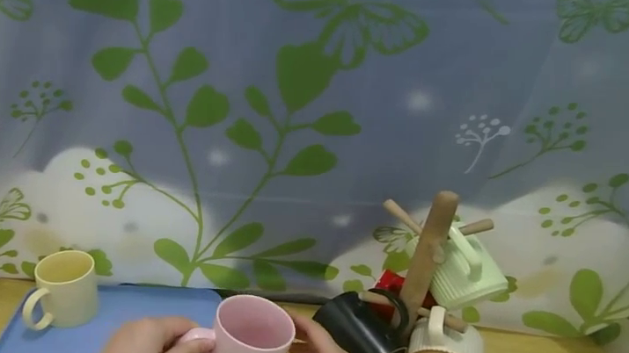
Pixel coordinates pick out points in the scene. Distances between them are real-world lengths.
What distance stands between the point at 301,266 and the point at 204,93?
343 mm

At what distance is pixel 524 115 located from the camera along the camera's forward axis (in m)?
0.529

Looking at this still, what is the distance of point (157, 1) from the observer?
433mm

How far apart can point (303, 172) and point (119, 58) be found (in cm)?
26.5

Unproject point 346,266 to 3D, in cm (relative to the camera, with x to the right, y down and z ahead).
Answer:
(4.5, 15.1, 68.9)

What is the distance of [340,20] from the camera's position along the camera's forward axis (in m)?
0.452

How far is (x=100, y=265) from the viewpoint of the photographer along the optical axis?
0.637 m

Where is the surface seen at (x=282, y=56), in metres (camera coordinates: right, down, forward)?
(-0.035, -0.144, 0.474)

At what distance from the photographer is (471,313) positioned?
2.400 ft

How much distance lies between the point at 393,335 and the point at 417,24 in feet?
1.337

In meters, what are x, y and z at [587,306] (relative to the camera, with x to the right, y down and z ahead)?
(0.367, 0.197, 0.684)

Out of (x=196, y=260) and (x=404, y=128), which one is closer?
(x=404, y=128)

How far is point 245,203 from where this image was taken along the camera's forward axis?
1.906ft

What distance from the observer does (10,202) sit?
1.867 ft

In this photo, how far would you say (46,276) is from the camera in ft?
1.906

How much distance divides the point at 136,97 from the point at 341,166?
0.265 meters

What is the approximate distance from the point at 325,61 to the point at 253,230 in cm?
27.9

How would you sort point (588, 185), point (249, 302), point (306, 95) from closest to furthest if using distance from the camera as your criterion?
point (249, 302), point (306, 95), point (588, 185)

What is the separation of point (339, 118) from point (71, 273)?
1.458 ft

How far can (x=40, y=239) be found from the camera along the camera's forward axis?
0.622 m

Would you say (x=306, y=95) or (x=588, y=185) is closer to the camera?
(x=306, y=95)

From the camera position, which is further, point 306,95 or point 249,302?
point 306,95

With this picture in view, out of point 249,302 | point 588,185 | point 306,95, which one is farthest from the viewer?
point 588,185
